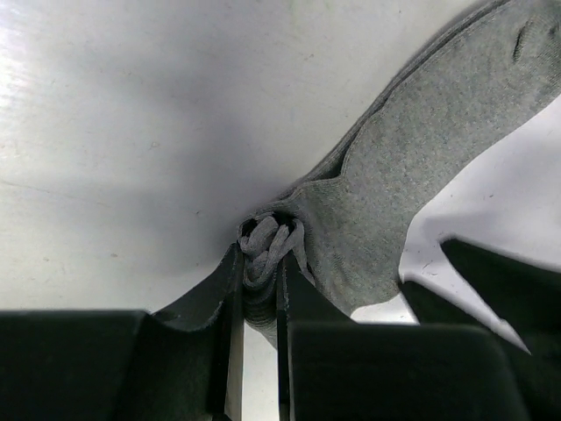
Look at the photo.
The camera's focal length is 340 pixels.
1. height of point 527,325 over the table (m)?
0.069 metres.
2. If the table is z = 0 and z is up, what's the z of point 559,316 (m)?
0.077 metres.
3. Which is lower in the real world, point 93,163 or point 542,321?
Point 93,163.
